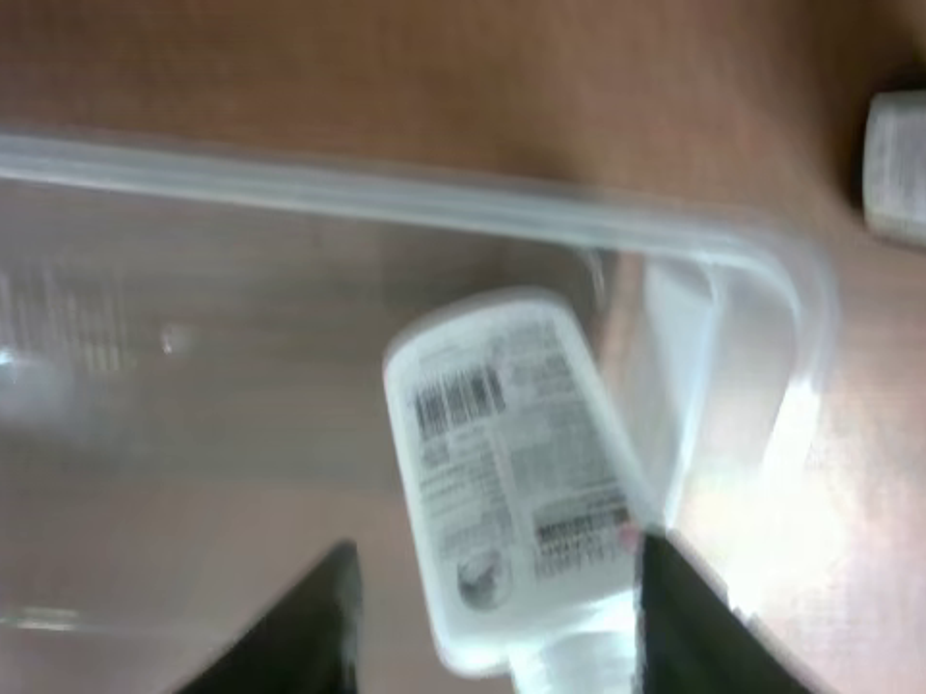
Gripper needs to go left or right to reach the container at [139, 305]? left
Along the approach vector, what's the offset from the TCP to the container at [139, 305]? I need it in cm. A rough figure will do. 12
If you want to line up with the white bottle, is it a left or a right move? right
Determine if the end effector, advanced 9 centimetres along its pointing direction, would still be short of the white bottle. (Y/N) N
